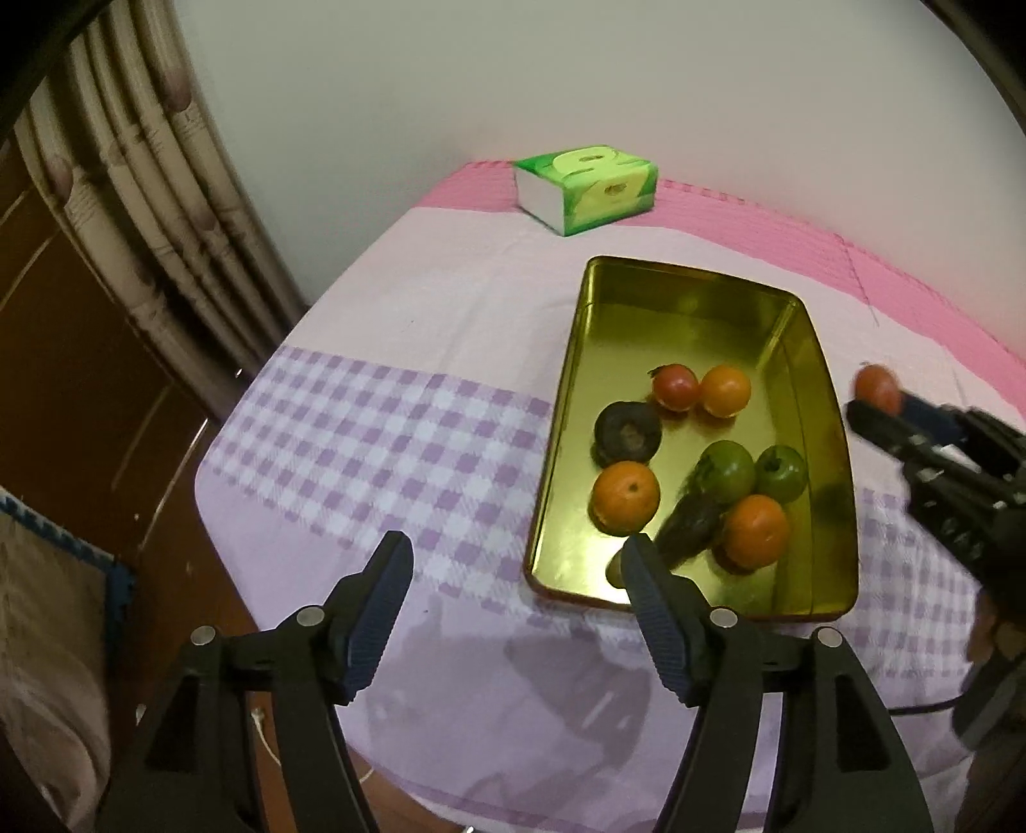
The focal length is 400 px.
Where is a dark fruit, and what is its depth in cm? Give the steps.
Position in the image: (628, 429)
Opposite edges: (594, 435), (661, 432)
Size in pixels = √((661 − 594)² + (435 − 432)²) = 67 px
Real size ≈ 3.8 cm
Depth = focal length × real size ÷ size in pixels = 400 × 3.8 ÷ 67 = 22.7 cm
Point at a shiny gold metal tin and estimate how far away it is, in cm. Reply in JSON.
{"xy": [642, 316], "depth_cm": 28.9}
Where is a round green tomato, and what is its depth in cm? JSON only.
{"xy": [782, 475], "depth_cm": 18.4}
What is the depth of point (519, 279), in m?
0.33
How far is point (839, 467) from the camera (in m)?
0.17
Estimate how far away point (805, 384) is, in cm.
22.4
